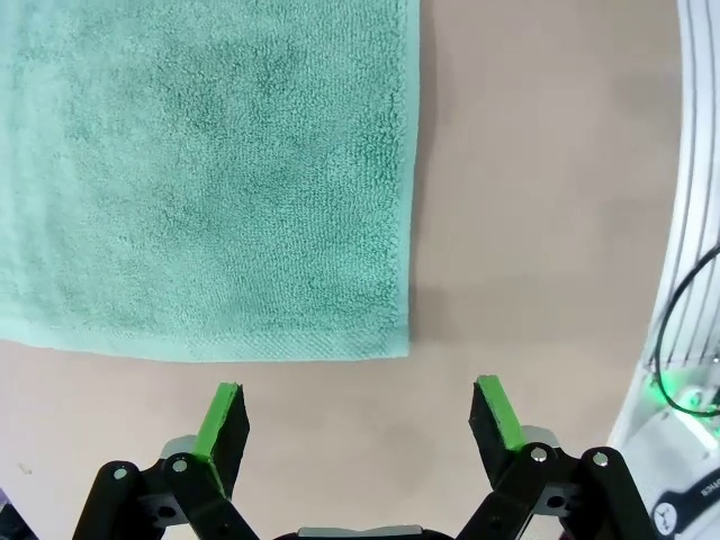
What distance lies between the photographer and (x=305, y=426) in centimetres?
21.9

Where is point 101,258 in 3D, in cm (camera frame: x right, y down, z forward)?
(-13.6, -1.0, 18.7)

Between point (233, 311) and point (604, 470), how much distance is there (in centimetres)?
17.0

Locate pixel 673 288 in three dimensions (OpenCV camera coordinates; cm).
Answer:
(31.5, 1.1, 32.2)

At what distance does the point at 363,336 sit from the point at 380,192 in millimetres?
69

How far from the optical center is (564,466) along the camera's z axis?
0.091 meters

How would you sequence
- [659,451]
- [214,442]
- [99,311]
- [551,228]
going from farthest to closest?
[659,451]
[99,311]
[551,228]
[214,442]

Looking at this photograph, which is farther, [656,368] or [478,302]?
[656,368]

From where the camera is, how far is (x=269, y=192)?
0.172m

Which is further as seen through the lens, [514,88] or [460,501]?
[460,501]

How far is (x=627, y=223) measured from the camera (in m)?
0.168

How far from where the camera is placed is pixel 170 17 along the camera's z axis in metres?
0.144

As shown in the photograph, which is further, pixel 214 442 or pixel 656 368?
pixel 656 368

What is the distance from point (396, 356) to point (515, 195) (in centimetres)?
9.5

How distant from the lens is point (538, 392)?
20.4cm

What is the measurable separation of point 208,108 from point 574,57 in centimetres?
16.3

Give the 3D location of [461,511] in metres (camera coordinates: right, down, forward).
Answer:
(0.071, 0.160, 0.242)

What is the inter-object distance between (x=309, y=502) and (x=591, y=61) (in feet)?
0.981

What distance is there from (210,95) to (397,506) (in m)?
0.262

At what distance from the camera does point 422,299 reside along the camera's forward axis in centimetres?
18.7

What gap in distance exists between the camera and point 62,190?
0.174m

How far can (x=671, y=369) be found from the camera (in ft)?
1.148

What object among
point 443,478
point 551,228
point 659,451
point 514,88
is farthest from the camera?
point 659,451
